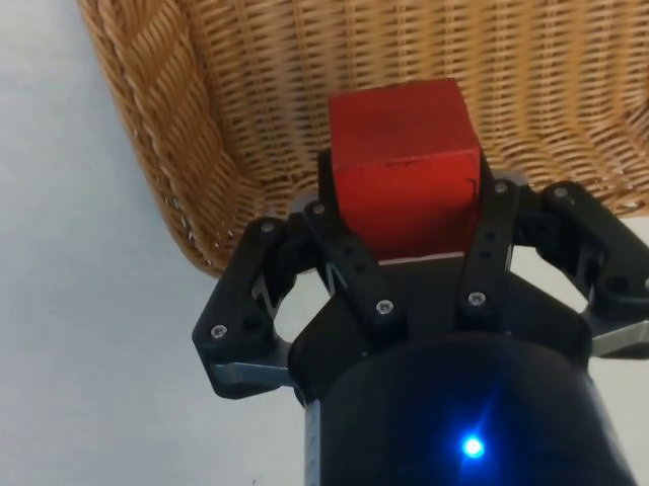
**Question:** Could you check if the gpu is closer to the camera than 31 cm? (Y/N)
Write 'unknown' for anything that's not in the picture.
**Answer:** unknown

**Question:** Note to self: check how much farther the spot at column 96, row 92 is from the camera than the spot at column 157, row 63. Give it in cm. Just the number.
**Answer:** 5.5

